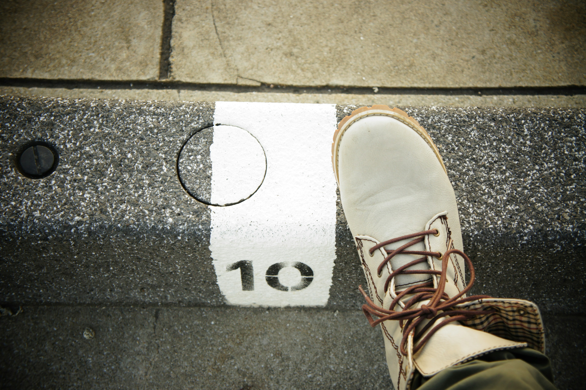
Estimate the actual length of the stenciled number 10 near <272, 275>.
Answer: Around 9.4 centimeters long.
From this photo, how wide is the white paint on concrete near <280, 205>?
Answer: 12.9 centimeters wide.
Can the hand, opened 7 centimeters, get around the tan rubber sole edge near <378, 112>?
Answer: no
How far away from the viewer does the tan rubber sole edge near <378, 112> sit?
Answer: Maybe 39.1 centimeters.
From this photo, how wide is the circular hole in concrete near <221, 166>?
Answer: Looks like 9.4 centimeters.
